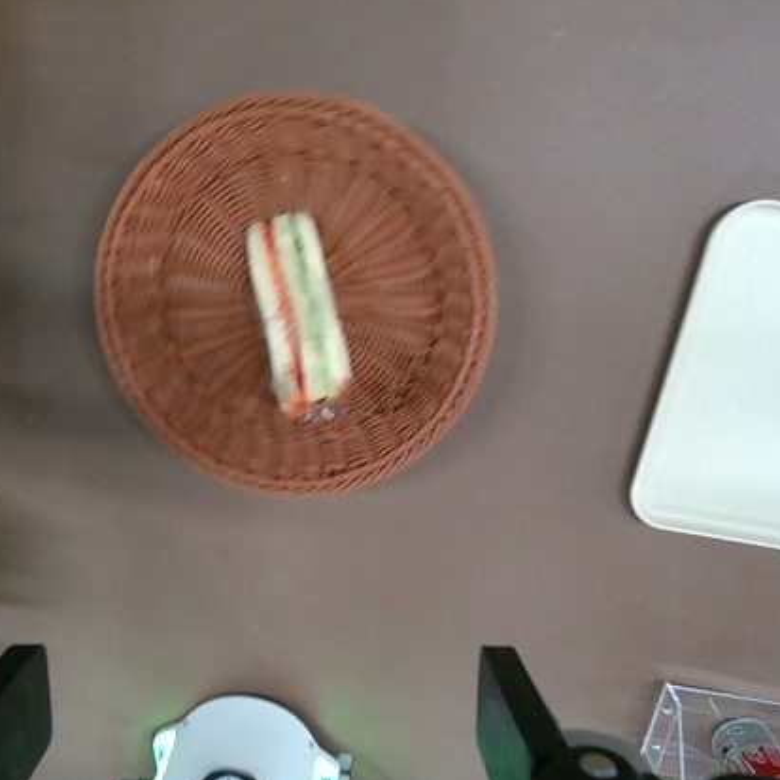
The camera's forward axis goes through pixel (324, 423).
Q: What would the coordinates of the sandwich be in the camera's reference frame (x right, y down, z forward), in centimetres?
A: (-1.9, -7.4, 49.7)
